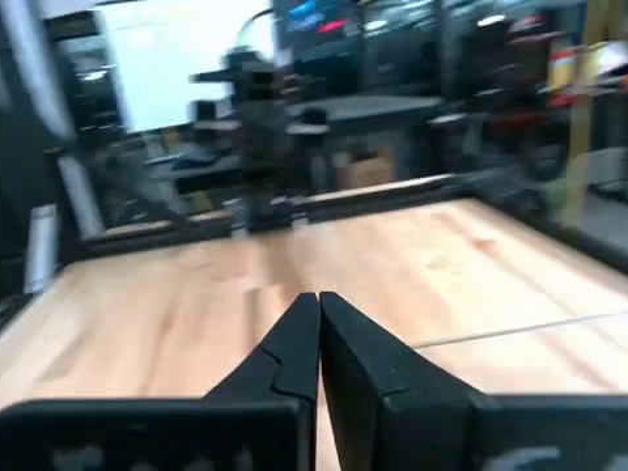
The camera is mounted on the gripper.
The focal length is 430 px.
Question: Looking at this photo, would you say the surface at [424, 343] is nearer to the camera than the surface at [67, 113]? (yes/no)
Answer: yes

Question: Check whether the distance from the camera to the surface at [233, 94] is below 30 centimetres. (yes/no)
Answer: no

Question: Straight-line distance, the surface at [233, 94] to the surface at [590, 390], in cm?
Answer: The 3D distance between the surface at [233, 94] and the surface at [590, 390] comes to 51.2 centimetres.

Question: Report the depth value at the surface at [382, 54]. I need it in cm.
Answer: From the lens, the surface at [382, 54] is about 336.4 centimetres away.

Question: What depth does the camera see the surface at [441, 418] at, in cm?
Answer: The camera is separated from the surface at [441, 418] by 4.4 centimetres.

